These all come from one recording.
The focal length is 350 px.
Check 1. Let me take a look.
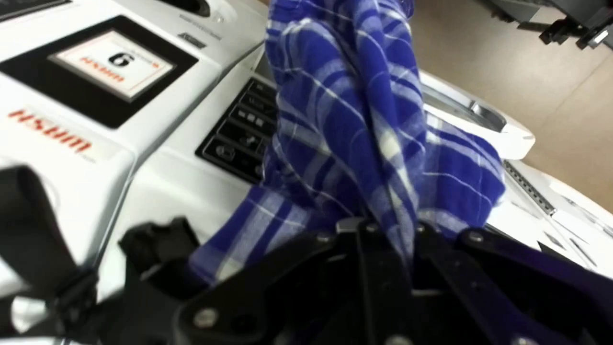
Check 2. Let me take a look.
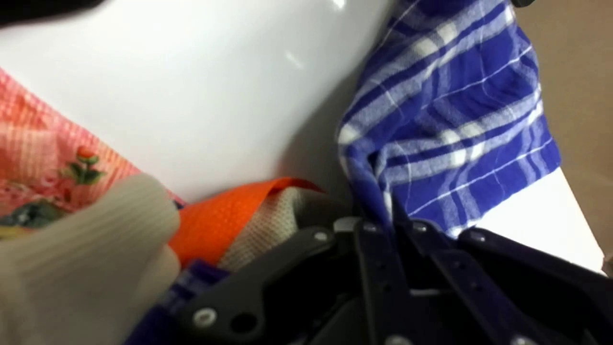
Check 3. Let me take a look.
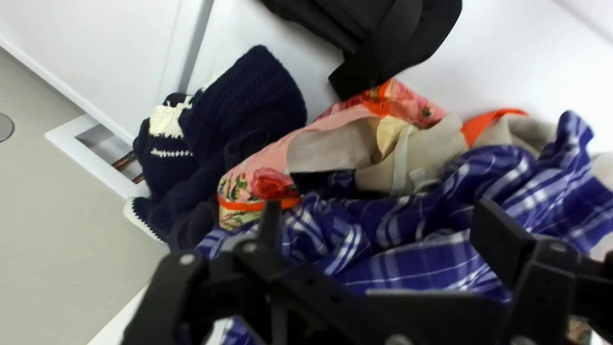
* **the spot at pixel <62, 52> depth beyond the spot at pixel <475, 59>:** 26.5 cm
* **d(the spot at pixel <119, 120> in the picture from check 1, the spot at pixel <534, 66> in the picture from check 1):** 143.8 cm
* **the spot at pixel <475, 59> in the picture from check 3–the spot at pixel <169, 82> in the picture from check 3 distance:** 48.9 cm
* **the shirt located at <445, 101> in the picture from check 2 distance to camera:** 21.3 cm
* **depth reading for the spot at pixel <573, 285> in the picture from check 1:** 9.6 cm
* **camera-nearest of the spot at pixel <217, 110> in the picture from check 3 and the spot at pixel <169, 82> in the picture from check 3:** the spot at pixel <217, 110> in the picture from check 3
